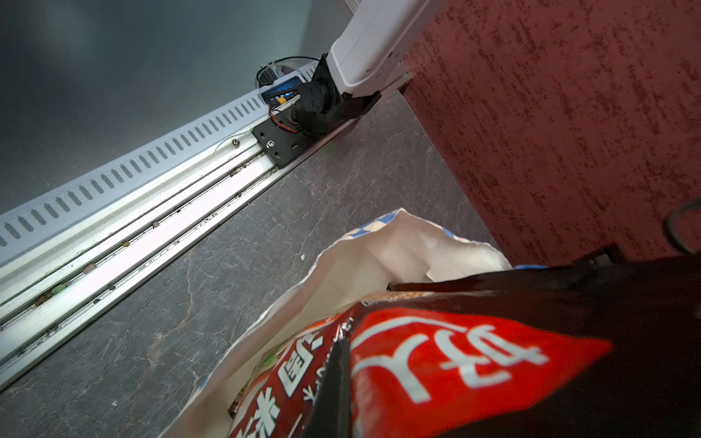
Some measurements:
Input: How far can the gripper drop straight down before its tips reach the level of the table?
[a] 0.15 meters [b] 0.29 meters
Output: b
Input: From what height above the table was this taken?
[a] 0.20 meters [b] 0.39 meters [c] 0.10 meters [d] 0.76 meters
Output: b
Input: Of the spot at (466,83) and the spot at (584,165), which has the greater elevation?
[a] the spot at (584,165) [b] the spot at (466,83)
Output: a
